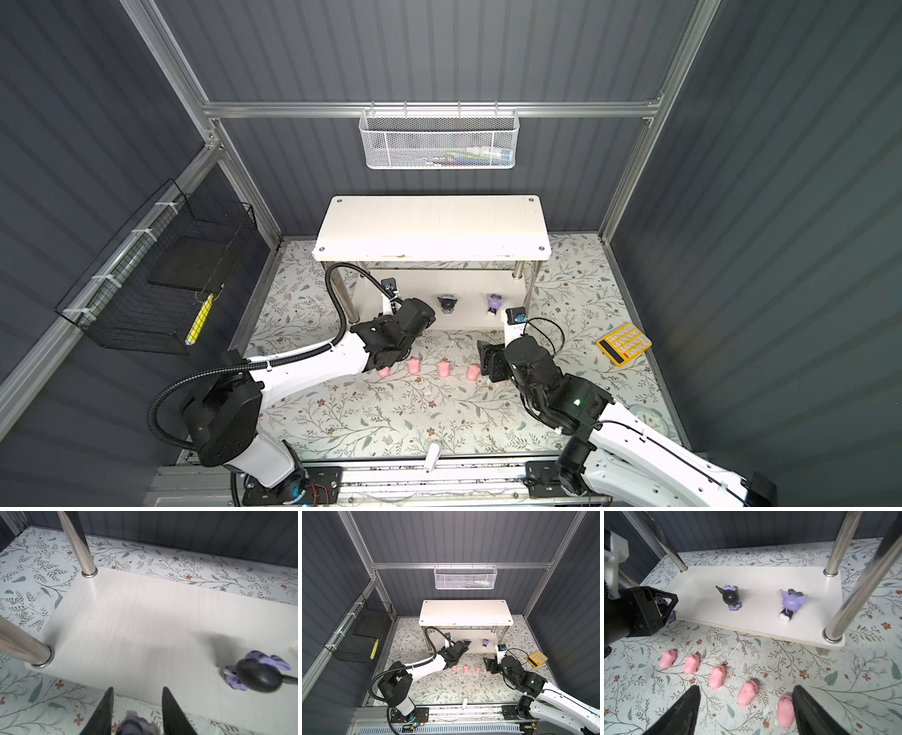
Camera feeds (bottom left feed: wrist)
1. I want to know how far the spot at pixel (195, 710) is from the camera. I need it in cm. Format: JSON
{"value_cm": 15.5}
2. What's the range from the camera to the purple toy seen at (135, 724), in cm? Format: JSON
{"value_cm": 7.1}
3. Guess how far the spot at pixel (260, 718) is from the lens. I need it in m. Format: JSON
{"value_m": 0.161}
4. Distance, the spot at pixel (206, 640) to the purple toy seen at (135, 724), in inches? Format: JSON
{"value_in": 6.3}
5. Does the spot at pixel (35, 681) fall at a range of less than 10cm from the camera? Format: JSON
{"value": false}
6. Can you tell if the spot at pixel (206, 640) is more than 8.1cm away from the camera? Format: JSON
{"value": true}
